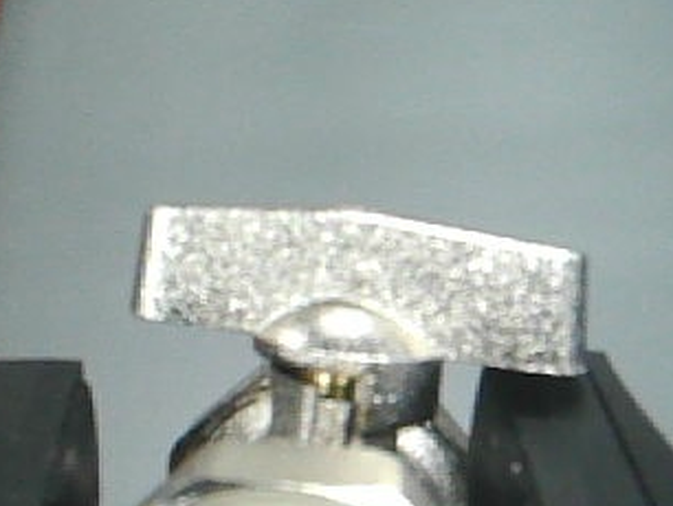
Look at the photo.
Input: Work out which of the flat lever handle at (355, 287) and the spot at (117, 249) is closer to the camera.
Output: The flat lever handle at (355, 287).
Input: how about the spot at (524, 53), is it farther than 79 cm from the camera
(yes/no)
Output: Yes.
